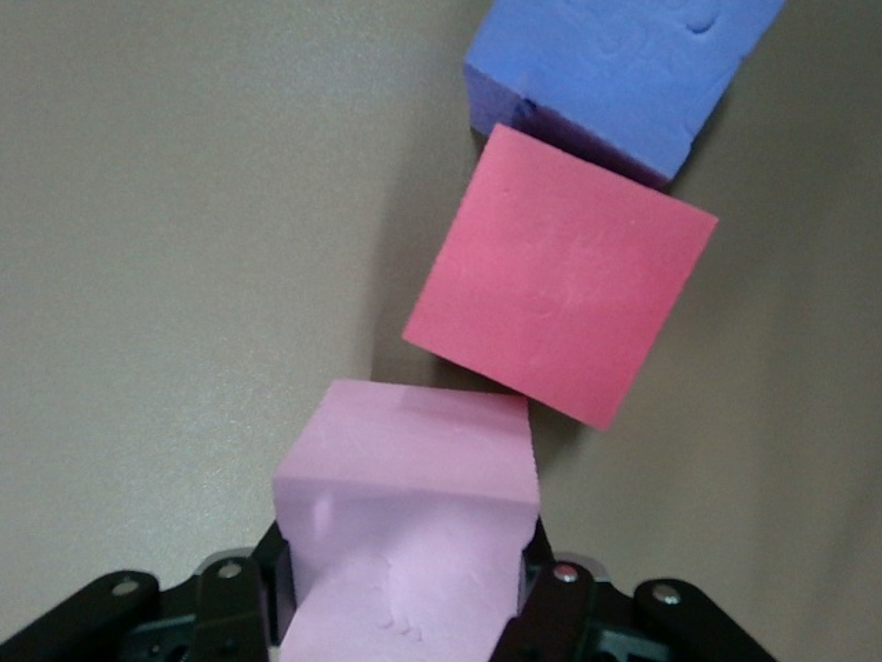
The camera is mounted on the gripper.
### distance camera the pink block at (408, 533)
13.2 cm

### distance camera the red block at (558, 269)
13.5 cm

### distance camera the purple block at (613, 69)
12.6 cm

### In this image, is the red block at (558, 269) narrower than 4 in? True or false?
True

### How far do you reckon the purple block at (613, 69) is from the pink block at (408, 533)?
12.3 cm

